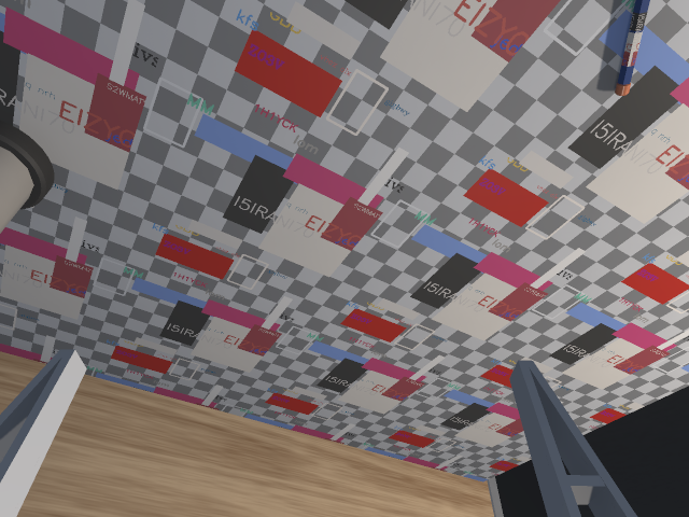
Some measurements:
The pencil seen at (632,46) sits 350mm from the camera.
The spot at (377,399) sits 736mm from the camera.
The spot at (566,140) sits 416mm from the camera.
